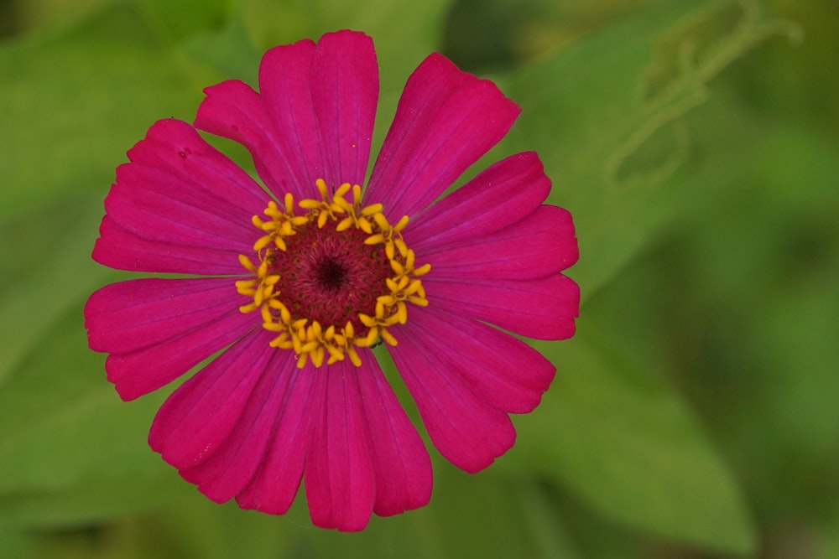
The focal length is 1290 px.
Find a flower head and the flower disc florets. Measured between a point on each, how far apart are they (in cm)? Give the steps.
Flower head: at (333, 282), depth ~ 15.9 cm
Flower disc florets: at (331, 276), depth ~ 15.9 cm
Gap in the image plane ~ 0.1 cm
Depth gap = 15.9 - 15.9 = 0.0 cm
Total distance = sqrt(gap in the image plane**2 + depth gap**2) = sqrt(0.1**2 + 0.0**2) = 0.1 cm
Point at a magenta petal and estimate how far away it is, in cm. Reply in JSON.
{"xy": [340, 453], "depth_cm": 15.6}
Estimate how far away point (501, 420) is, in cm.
15.4
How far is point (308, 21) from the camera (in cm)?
19.4
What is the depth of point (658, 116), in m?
0.190
